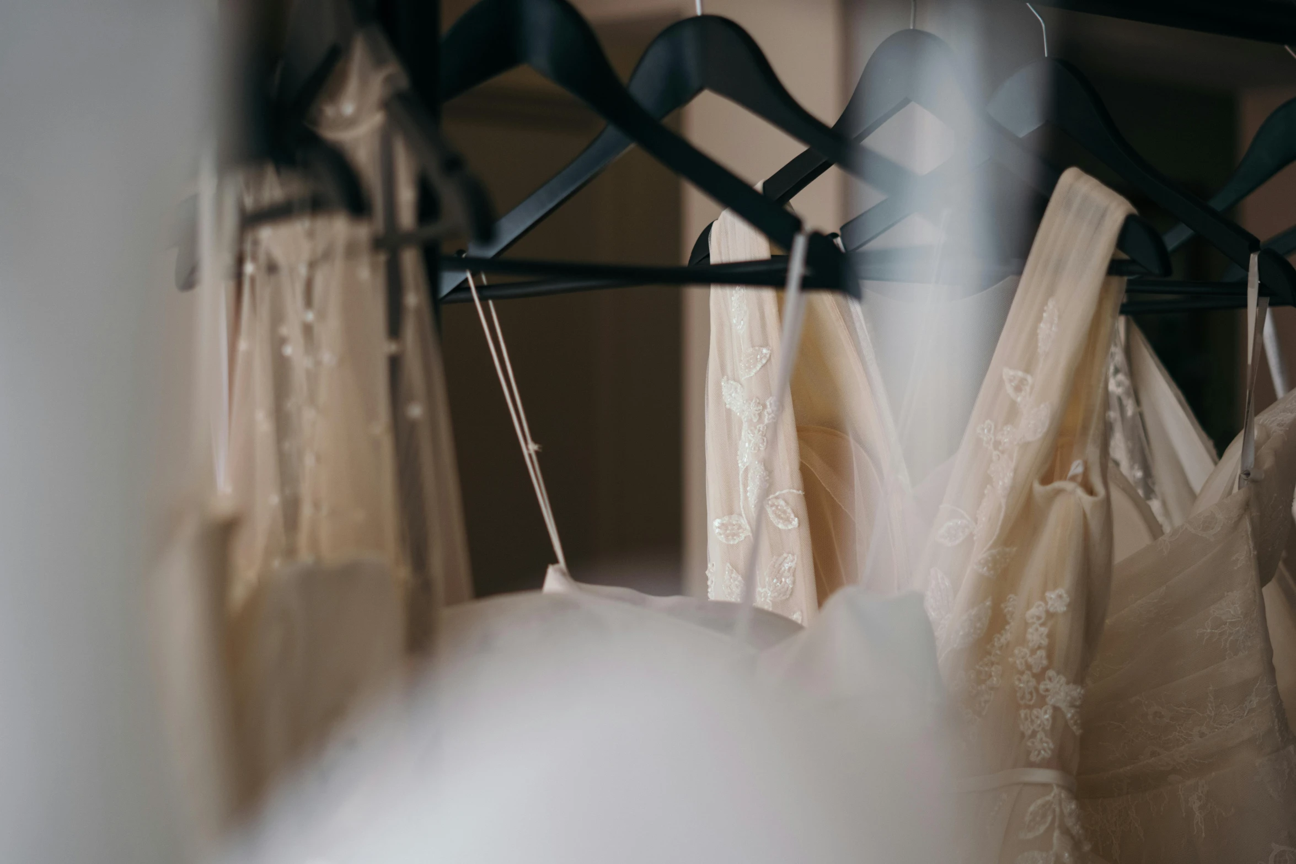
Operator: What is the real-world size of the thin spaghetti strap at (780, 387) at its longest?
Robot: ~25.9 centimetres.
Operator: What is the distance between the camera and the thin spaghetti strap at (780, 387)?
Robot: ~89.4 centimetres.
